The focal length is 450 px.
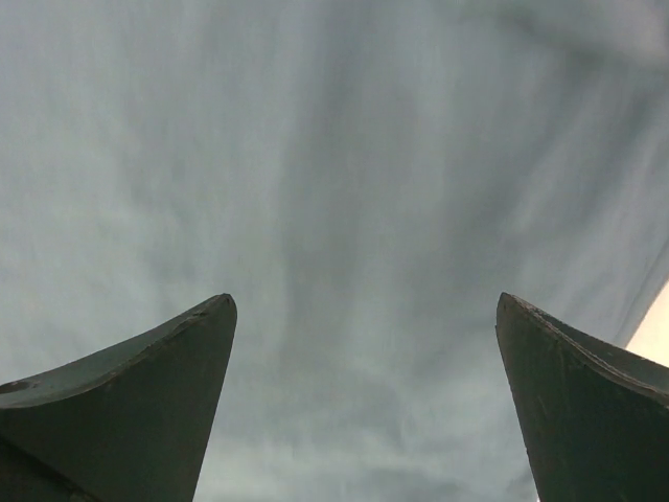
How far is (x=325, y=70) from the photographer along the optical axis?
175 millimetres

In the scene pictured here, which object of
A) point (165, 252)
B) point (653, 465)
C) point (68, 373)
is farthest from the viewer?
point (165, 252)

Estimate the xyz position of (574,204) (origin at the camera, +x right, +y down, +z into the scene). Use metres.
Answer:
(0.100, -0.019, 0.180)

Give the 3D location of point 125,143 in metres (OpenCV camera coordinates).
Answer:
(-0.083, -0.043, 0.186)

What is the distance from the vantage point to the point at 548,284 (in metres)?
0.188

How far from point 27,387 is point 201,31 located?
14.3cm

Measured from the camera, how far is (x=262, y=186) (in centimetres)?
18.6

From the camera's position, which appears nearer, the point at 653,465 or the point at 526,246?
the point at 653,465

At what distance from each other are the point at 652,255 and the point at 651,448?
150 mm

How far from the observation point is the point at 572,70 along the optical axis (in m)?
0.169

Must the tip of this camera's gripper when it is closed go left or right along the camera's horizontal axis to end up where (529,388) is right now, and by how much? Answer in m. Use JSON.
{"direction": "right", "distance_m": 0.042}

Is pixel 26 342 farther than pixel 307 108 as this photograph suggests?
Yes

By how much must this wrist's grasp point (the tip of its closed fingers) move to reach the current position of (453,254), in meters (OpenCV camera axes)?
(0.040, -0.016, 0.039)

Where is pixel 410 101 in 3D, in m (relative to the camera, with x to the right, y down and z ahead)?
(0.030, -0.059, 0.176)

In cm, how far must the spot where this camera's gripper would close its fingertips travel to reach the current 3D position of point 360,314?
4.8

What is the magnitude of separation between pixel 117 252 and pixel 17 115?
6.4 cm

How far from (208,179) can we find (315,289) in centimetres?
6.3

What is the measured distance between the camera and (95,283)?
0.656ft

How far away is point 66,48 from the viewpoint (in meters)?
0.180

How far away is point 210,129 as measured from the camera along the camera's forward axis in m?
0.183

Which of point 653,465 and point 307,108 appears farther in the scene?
point 307,108

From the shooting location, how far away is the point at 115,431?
0.274ft

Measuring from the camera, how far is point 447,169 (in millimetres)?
181

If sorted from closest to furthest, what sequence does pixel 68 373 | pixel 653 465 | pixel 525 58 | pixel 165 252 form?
pixel 653 465 → pixel 68 373 → pixel 525 58 → pixel 165 252

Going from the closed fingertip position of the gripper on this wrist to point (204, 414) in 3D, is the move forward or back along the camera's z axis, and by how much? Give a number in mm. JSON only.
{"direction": "back", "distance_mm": 24}

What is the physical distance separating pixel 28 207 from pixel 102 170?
0.117ft

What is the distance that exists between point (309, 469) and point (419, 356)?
7.7 centimetres
